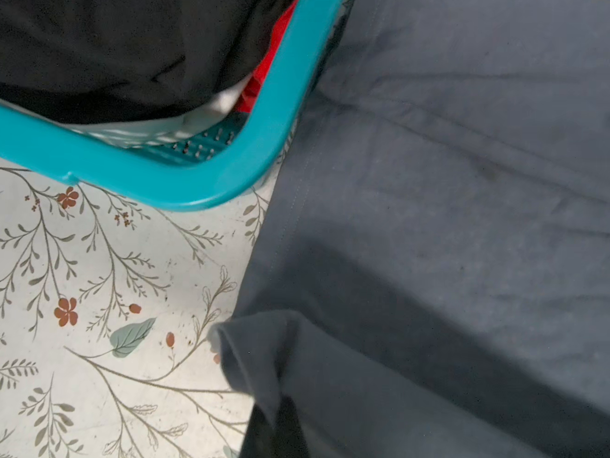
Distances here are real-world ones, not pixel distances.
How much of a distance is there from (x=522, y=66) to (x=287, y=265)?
0.591 feet

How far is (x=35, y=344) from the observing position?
18.5 cm

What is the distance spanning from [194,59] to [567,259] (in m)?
0.208

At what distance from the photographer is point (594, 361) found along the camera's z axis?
0.551ft

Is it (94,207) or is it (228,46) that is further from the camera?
(94,207)

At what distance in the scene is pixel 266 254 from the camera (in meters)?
0.190

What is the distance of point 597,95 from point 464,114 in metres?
0.072

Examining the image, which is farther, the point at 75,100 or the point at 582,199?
the point at 582,199

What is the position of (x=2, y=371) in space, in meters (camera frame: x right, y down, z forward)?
(-0.201, 0.088, 0.182)

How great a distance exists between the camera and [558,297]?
17.6 centimetres

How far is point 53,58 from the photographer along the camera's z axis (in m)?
0.131

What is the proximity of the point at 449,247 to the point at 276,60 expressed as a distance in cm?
13.7

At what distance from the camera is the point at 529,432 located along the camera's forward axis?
16.2 centimetres

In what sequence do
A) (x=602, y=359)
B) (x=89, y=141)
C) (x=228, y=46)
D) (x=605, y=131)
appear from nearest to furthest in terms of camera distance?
(x=89, y=141) → (x=228, y=46) → (x=602, y=359) → (x=605, y=131)

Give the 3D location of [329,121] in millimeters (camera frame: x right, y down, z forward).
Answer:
(14, -65, 208)

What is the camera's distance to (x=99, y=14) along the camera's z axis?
0.134m

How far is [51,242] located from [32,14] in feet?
0.451

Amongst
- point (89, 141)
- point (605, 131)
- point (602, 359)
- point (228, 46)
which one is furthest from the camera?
point (605, 131)

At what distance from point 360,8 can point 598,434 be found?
9.76 inches

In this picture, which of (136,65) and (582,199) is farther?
(582,199)

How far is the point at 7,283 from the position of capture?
0.196 m

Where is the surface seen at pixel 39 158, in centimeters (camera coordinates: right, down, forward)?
(-9.1, -2.3, 9.8)

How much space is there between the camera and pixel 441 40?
0.673 feet
